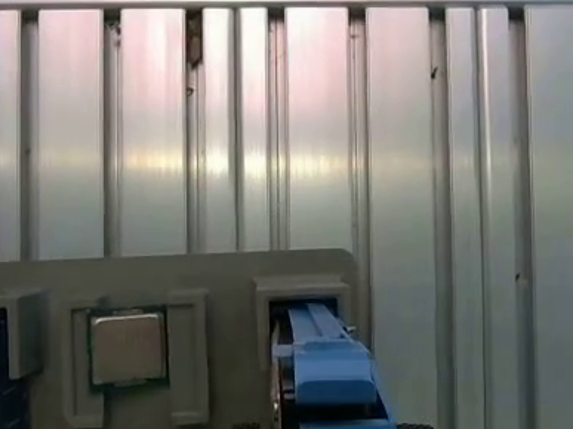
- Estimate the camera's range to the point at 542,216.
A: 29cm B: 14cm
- A: 29cm
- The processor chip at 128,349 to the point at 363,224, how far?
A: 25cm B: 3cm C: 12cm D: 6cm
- C: 12cm
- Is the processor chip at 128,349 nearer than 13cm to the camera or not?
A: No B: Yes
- A: No
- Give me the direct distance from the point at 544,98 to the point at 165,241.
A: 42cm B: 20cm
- B: 20cm
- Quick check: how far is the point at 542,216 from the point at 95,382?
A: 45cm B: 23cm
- B: 23cm
